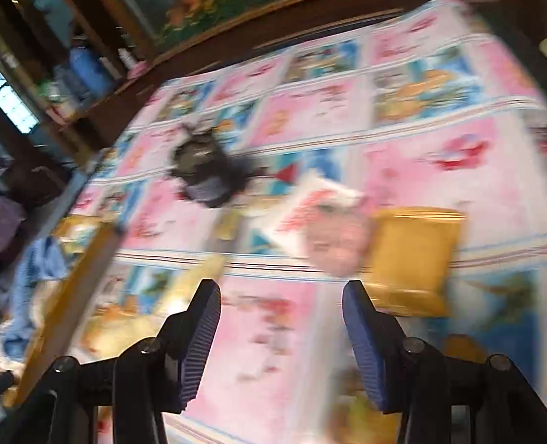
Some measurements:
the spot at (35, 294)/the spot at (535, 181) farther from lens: The spot at (35, 294)
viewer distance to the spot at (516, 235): 151 mm
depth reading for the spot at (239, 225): 290 mm
